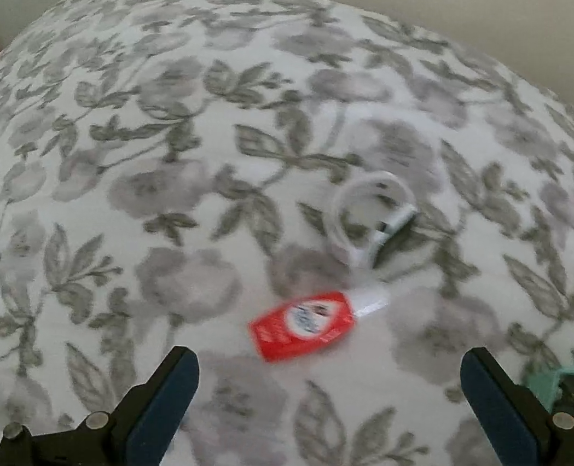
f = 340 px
3D distance between pixel x=458, y=435 and pixel x=54, y=185 (cm): 34.2
d_depth(pixel x=61, y=239, pixel x=458, y=435) (cm): 6.4
pixel x=156, y=53 z-depth (cm): 29.5
lens-to-pixel x=54, y=185 distance (cm): 23.2
depth to pixel x=58, y=289 (cm): 19.4
pixel x=405, y=162 camera depth (cm): 22.0
range to pixel x=64, y=318 (cm): 18.6
